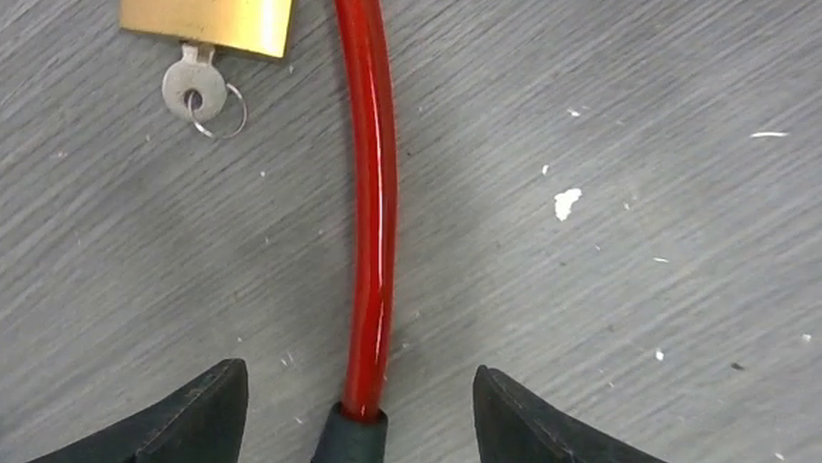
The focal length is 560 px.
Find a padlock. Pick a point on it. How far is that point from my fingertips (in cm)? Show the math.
Where the fingertips would meet: pixel (358, 373), depth ≈ 14.9 cm
Padlock: pixel (234, 7), depth ≈ 15.1 cm
Ahead = object depth - fingertip depth = 15.1 - 14.9 = 0.2 cm
Right of the fingertips ≈ -3.4 cm
Down from the fingertips ≈ -9.9 cm
Straight-line distance = sqrt(ahead^2 + right^2 + down^2) = sqrt(0.2^2 + (-3.4)^2 + (-9.9)^2) = 10.5 cm
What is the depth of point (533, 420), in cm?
10.1
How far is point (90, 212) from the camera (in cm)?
18.2
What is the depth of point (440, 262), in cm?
18.4
